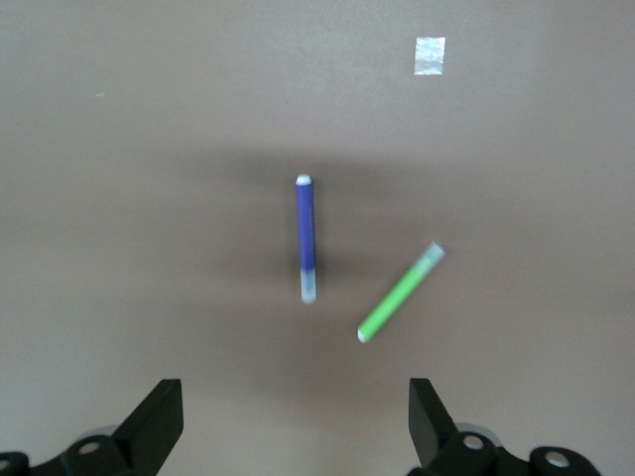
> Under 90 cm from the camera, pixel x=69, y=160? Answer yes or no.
Yes
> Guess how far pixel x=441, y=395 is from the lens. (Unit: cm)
Roughly 45.1 cm
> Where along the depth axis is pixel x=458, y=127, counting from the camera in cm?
Roughly 34.8 cm
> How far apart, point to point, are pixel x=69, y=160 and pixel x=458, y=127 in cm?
Roughly 37.7 cm
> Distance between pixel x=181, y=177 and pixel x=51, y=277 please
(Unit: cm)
Roughly 20.0 cm
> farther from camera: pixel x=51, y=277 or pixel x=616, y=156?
Pixel x=51, y=277
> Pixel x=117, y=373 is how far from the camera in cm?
Roughly 46.8 cm
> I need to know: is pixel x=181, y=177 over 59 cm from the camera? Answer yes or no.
No
